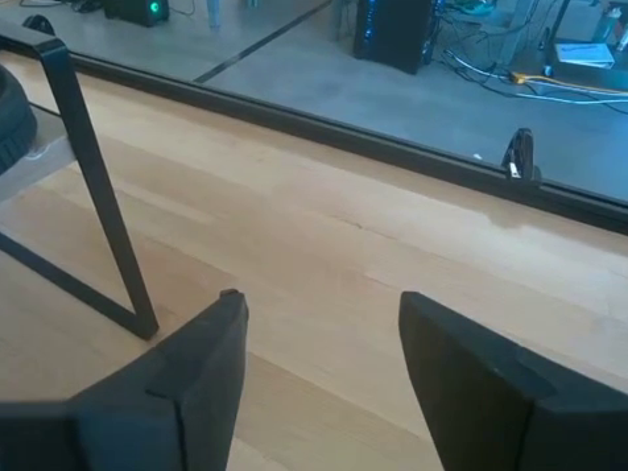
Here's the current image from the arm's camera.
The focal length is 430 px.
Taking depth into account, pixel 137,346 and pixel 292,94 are 238.5 cm apart.
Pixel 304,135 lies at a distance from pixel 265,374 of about 26.7 cm.
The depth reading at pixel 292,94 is 247.8 cm.
